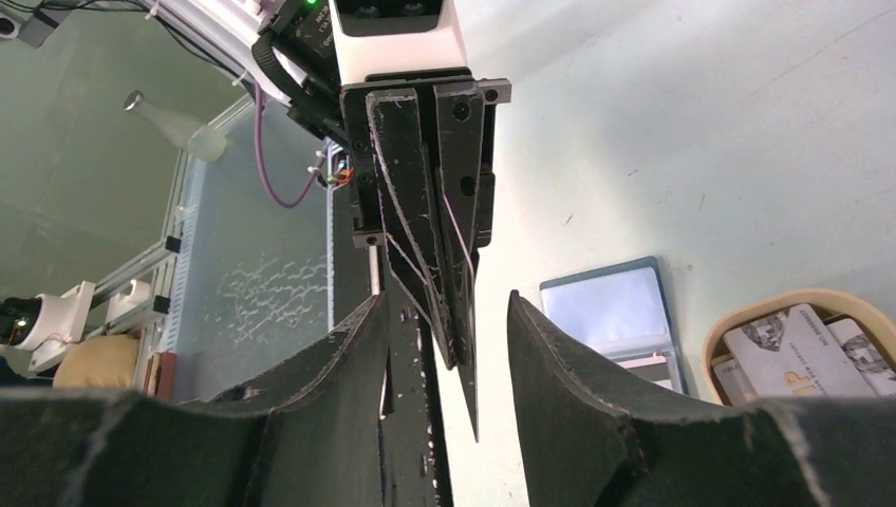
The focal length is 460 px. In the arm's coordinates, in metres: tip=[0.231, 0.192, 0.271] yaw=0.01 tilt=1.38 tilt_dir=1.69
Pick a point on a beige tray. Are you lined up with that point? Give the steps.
Beige tray: pixel (832, 301)
Spot straight below the gripper: (621, 404)
Error right in the image: about 0.142 m
Error up in the image: about 0.047 m
Image right, in the arm's axes = (cos(yaw), sin(yaw)) = (cos(0.01), sin(0.01)) = (1.000, 0.010)
Image up, in the arm's axes = (-sin(yaw), cos(yaw)) = (-0.010, 1.000)
Move = error right * image right + error up * image up = 0.142 * (1.000, 0.010) + 0.047 * (-0.010, 1.000) = (0.142, 0.048) m
Goal = tip + move = (0.231, 0.192) + (0.142, 0.048) = (0.373, 0.240) m
Distance to move = sqrt(0.142^2 + 0.048^2) = 0.150 m
Lined up (within 0.02 m)? 0.150 >= 0.02, so no
